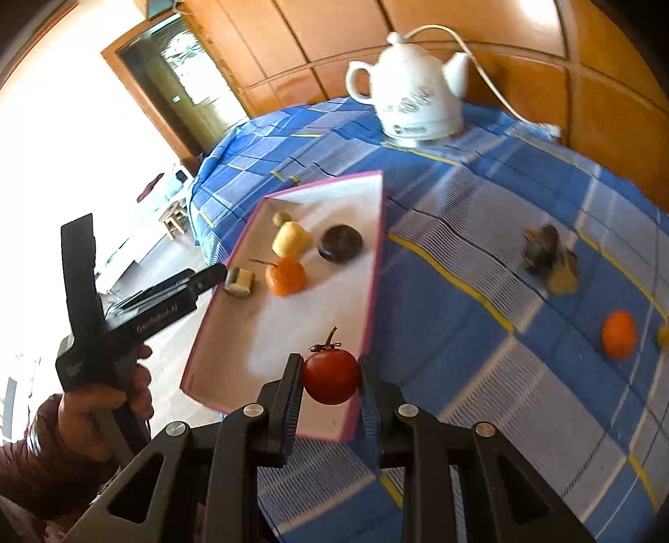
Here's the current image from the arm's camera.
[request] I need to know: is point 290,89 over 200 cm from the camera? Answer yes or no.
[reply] No
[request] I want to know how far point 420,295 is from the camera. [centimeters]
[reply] Roughly 21.7 cm
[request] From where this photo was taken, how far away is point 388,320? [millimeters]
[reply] Roughly 214 mm
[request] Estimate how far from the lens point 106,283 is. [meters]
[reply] Roughly 1.840 m
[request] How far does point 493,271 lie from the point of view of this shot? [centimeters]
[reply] Roughly 20.6 cm
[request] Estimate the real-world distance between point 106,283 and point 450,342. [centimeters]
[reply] Roughly 288.1 cm
